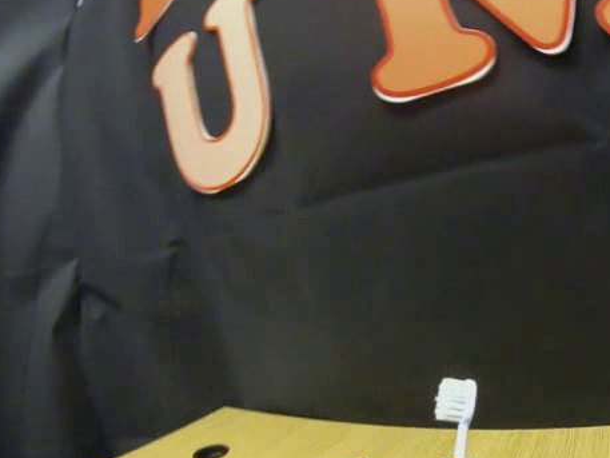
Let me know how far beyond pixel x=252, y=231 pixel x=179, y=246 sits along the viewing direction.
1) 0.055 metres
2) 0.118 metres
3) 0.257 metres
4) 0.559 metres
2)
Let me know how far beyond pixel x=287, y=237 pixel x=58, y=122 sits along the viewing direction.
1) 0.489 metres
2) 0.198 metres
3) 0.126 metres
4) 0.311 metres
4)
Let me know how far beyond pixel x=439, y=306 pixel x=164, y=43 sits along the viewing direction.
1) 0.434 metres
2) 0.240 metres
2)
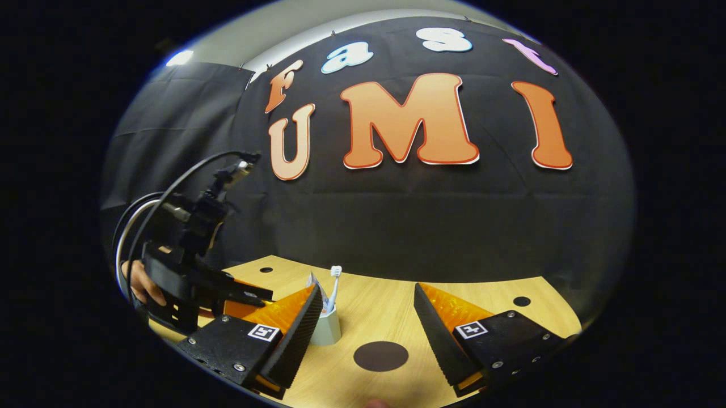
Let me know how far beyond pixel x=315, y=308 pixel x=321, y=83 sits along the viewing direction.
1) 1.896 metres
2) 0.637 metres
3) 1.099 metres
4) 0.369 metres
4)
Let me know how far beyond pixel x=332, y=316 pixel x=276, y=106 sits along the viewing direction.
1) 0.355 metres
2) 0.725 metres
3) 0.174 metres
1)
Let me know how far beyond pixel x=477, y=318 pixel x=358, y=289 sits along the viewing direction.
1) 0.163 metres
2) 0.106 metres
3) 0.251 metres
4) 0.387 metres
4)
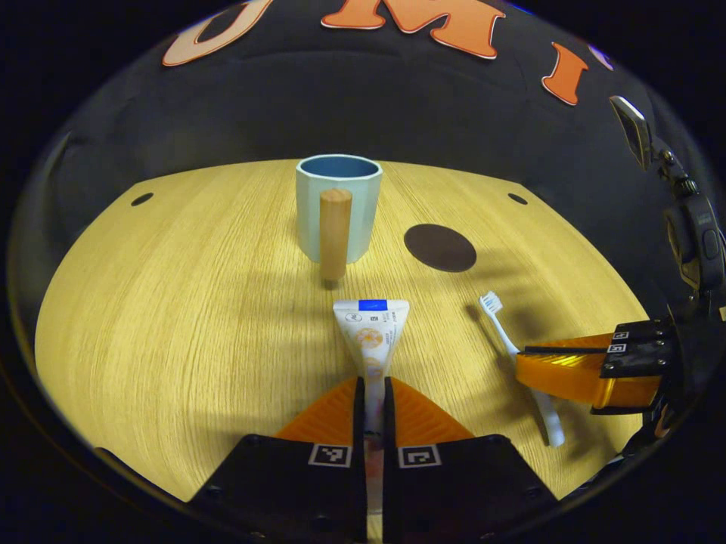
Let me know how far beyond pixel x=456, y=241 pixel x=195, y=165 sits along the viewing direction.
1) 0.153 metres
2) 0.098 metres
2)
Let me know how far beyond pixel x=549, y=346 pixel x=259, y=115 sits along the viewing direction.
1) 0.208 metres
2) 0.450 metres
3) 0.096 metres
4) 0.044 metres
1)
